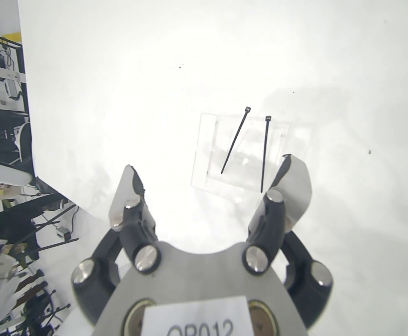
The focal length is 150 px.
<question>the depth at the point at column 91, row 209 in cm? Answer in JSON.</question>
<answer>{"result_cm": 37.0}</answer>
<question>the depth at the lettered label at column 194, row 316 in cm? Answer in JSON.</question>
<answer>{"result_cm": 4.3}</answer>
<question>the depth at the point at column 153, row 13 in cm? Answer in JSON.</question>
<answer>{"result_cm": 21.1}</answer>
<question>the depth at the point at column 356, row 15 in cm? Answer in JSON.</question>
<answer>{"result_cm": 12.6}</answer>
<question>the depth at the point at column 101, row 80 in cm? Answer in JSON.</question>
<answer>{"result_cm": 28.1}</answer>
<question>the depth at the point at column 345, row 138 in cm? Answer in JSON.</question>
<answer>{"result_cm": 14.4}</answer>
